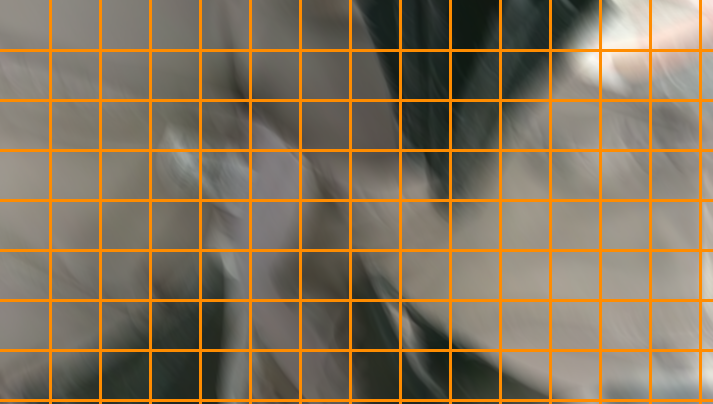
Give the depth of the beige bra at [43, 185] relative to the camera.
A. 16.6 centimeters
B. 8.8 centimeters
A
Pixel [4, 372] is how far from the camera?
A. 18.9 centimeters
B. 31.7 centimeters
A
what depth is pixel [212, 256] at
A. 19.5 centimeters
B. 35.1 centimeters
A
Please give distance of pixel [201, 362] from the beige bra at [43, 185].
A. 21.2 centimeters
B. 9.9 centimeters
B
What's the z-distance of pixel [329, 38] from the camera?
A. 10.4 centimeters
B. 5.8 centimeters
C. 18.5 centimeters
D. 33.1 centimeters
C
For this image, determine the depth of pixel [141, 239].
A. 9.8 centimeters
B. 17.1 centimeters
B
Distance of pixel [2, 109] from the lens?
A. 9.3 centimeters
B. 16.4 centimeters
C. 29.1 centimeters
B
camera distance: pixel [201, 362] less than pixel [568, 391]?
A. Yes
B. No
A
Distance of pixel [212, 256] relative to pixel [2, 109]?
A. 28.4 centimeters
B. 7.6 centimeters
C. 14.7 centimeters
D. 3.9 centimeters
B
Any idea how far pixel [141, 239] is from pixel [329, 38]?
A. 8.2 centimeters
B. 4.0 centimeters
A
